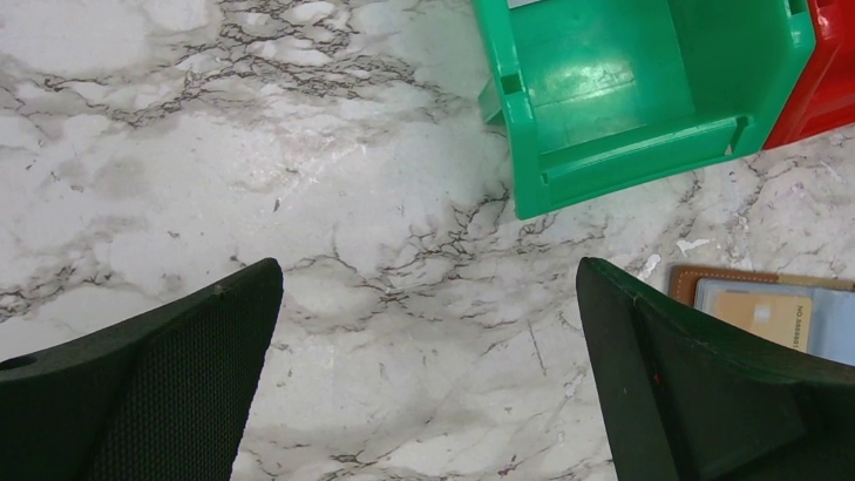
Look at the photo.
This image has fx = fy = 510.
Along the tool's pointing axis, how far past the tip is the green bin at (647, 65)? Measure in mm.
142 millimeters
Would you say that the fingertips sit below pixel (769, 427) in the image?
no
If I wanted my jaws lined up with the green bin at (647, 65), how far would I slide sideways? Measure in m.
right: 0.109 meters
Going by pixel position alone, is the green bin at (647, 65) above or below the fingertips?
above
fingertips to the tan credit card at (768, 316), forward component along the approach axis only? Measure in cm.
4.3 centimeters
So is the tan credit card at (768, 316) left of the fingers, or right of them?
right
